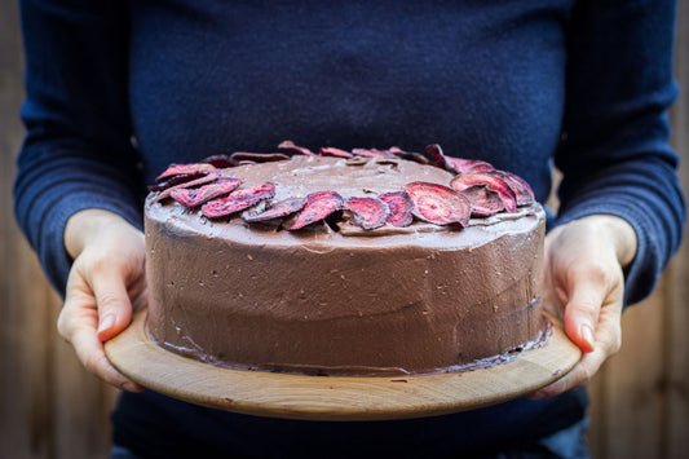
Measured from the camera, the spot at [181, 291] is 63.7 cm away.
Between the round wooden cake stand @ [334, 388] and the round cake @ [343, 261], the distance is 7.2 cm.
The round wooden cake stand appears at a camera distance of 58.1 cm.
